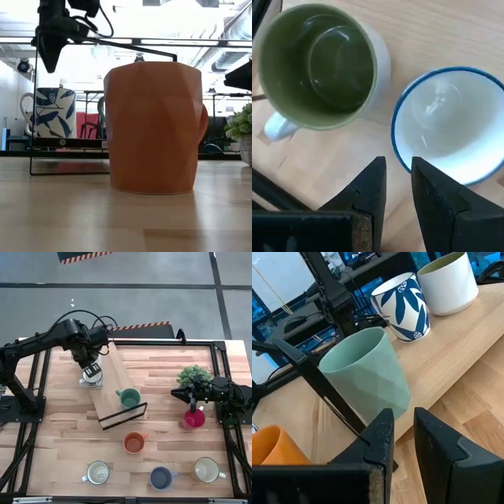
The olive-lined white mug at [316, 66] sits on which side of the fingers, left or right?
Left.
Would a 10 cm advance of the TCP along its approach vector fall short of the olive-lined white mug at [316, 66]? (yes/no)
Yes.
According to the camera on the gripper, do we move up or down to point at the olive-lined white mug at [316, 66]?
Up.
